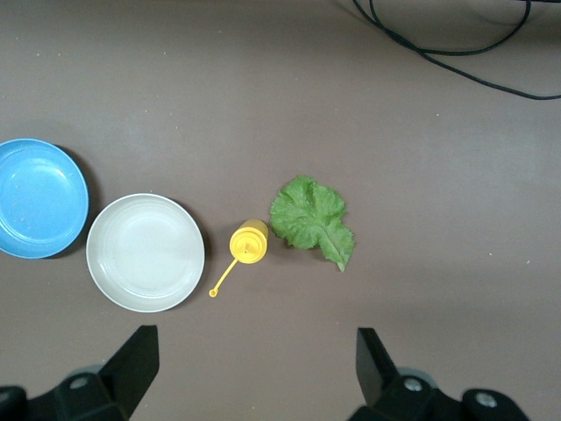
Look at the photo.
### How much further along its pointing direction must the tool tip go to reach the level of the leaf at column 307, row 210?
0.399 m.

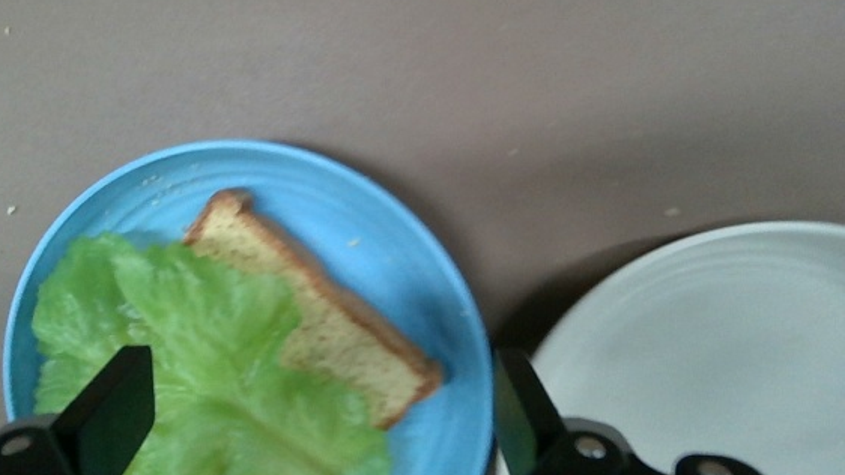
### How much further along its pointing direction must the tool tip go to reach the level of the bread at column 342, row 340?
0.058 m.

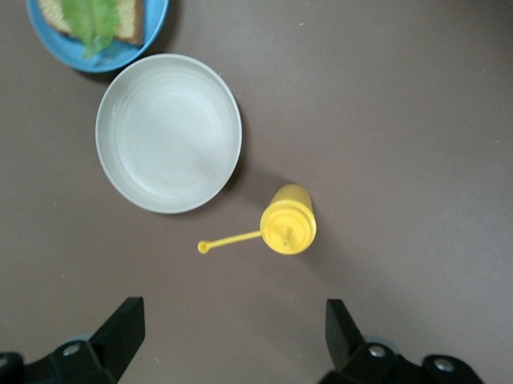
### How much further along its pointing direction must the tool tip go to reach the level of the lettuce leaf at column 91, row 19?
0.249 m.

